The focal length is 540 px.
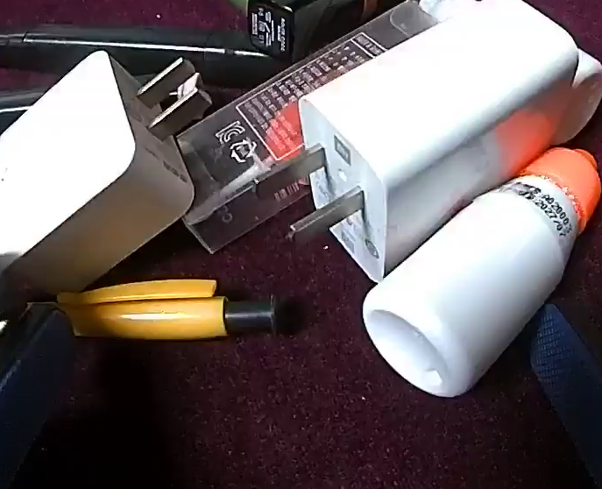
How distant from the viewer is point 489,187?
11.1 cm

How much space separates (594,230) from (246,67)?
10.6 cm

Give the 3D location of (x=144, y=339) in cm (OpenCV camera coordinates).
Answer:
(-3.7, 2.3, 12.4)

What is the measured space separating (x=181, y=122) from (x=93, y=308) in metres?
0.05

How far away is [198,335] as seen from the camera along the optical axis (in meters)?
0.12

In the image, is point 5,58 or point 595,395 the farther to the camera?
point 5,58

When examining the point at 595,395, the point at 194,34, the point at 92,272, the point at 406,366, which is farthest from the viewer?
the point at 194,34

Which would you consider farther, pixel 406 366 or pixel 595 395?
pixel 406 366

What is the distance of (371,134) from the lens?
0.309 ft

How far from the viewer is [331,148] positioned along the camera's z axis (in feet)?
0.34

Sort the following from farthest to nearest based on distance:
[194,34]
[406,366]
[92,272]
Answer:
[194,34]
[92,272]
[406,366]

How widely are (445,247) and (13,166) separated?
104 millimetres

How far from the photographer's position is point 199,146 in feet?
0.44

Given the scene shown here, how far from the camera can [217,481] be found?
107 millimetres

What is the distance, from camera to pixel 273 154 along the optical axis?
12.9cm

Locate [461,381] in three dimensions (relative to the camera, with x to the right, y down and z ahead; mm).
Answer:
(29, 26, 96)

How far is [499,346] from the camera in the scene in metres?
0.10

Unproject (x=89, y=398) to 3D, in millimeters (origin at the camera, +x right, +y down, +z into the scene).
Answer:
(-49, 38, 118)

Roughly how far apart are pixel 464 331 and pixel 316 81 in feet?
0.25

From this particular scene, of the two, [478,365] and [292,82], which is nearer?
[478,365]

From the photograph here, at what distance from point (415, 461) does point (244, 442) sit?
36 mm

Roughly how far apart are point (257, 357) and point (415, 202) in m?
0.05

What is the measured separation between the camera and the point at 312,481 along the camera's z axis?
105mm
